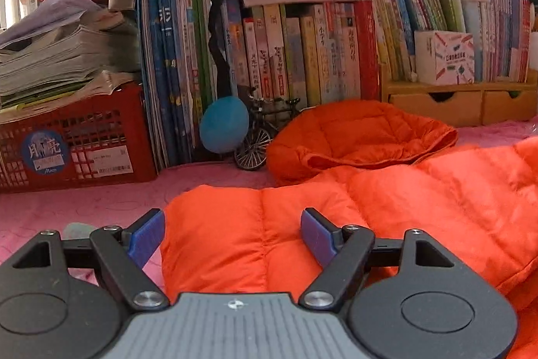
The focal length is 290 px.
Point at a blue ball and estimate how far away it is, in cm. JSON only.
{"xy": [224, 125], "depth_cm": 37.6}
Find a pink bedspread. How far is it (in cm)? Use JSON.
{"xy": [4, 221], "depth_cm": 30.7}
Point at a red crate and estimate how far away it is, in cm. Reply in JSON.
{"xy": [93, 134], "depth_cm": 38.4}
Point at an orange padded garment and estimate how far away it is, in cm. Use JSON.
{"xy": [366, 134], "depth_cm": 35.9}
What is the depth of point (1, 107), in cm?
32.0
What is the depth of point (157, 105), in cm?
39.5
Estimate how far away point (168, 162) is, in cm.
42.1
